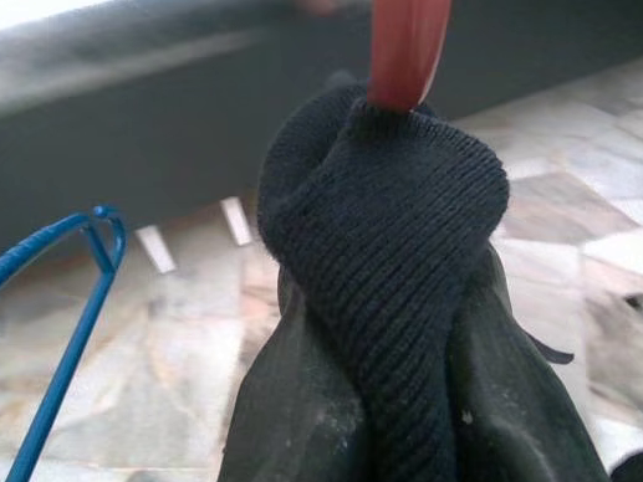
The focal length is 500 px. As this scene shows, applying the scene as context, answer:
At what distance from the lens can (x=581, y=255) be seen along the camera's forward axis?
3.480 feet

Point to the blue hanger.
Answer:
[62,381]

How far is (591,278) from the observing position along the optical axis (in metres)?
1.013

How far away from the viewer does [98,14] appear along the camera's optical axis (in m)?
0.805

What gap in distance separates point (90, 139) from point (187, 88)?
17.8 cm

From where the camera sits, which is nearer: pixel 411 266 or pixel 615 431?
pixel 411 266

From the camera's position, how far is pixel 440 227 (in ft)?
0.209

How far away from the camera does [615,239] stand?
1.081 m

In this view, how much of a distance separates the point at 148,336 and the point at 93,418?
0.610 feet

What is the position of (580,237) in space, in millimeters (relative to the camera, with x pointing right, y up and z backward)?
(581, 6, -1096)

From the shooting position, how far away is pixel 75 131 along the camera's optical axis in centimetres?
82.1

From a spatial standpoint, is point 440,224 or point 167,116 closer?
point 440,224

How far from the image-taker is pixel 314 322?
63 millimetres

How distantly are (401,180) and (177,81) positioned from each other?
2.740 feet

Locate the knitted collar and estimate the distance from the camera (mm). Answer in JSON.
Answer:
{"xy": [384, 224], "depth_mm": 63}

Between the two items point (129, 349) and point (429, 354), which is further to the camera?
point (129, 349)

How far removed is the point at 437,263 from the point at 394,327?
10 mm

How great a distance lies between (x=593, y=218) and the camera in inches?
44.68

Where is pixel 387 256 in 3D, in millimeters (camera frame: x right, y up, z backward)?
(8, -2, -61)
